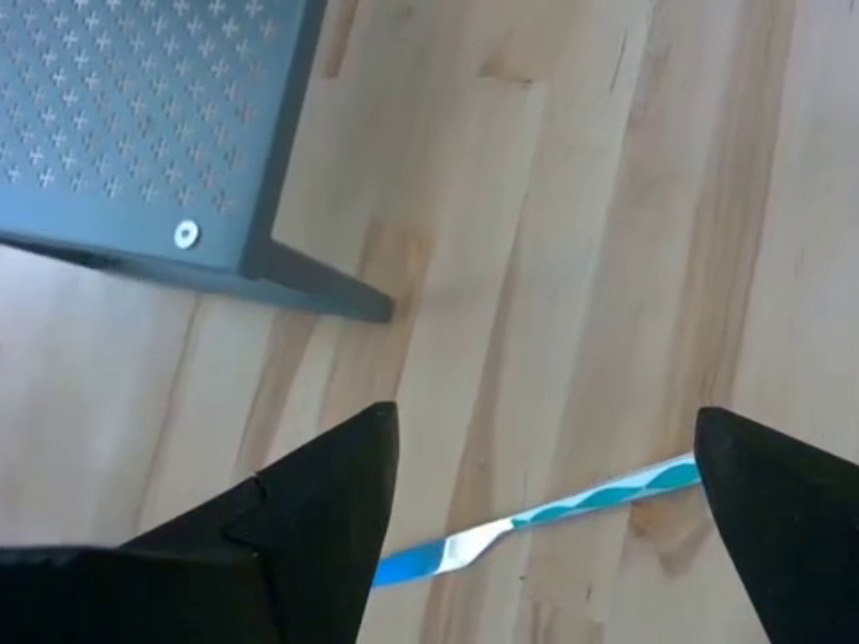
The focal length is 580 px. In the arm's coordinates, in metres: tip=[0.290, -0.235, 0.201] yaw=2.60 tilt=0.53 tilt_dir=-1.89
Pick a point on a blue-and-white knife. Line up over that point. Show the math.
Blue-and-white knife: at (535, 516)
Where the gripper would land: (564, 425)
Error right in the picture ≈ -0.016 m
Error up in the picture ≈ -0.046 m
Picture right, in the arm's axes = (cos(yaw), sin(yaw)) = (cos(2.60), sin(2.60)) = (-0.857, 0.516)
Picture up, in the arm's axes = (-sin(yaw), cos(yaw)) = (-0.516, -0.857)
Move = error right × picture right + error up × picture up = -0.016 × (-0.857, 0.516) + (-0.046) × (-0.516, -0.857) = (0.037, 0.031) m
Goal = tip + move = (0.290, -0.235) + (0.037, 0.031) = (0.327, -0.204) m
Length of the move = √(0.037² + 0.031²) = 0.048 m
Lined up before the move (within 0.02 m)? 0.048 ≥ 0.02, so no
